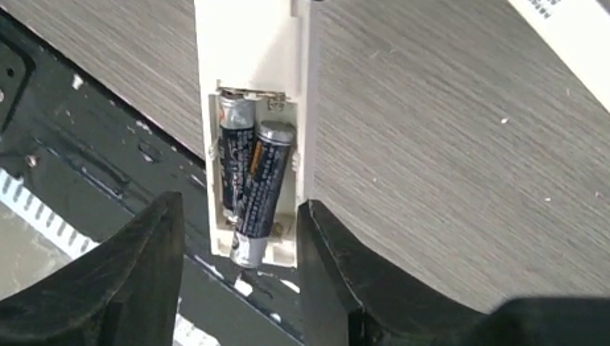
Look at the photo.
Prompt: Camera-to-point column 330, row 114 range in cm? Reply in plain English.
Response: The distance between the lens and point column 330, row 114 is 33.8 cm.

Prompt: Camera-to-point column 343, row 68 range in cm? Reply in plain English.
Response: The distance between the lens and point column 343, row 68 is 32.7 cm.

Prompt: Camera-to-point column 530, row 83 range in cm? Reply in plain English.
Response: The distance between the lens and point column 530, row 83 is 30.7 cm.

Prompt: Camera-to-point column 211, row 305 range in cm? Reply in plain English.
Response: The distance between the lens and point column 211, row 305 is 39.7 cm.

Prompt: Camera-to-point column 408, row 101 range in cm? Reply in plain English.
Response: The distance between the lens and point column 408, row 101 is 32.4 cm.

Prompt: Camera-to-point column 413, row 226 range in cm? Reply in plain English.
Response: The distance between the lens and point column 413, row 226 is 34.7 cm.

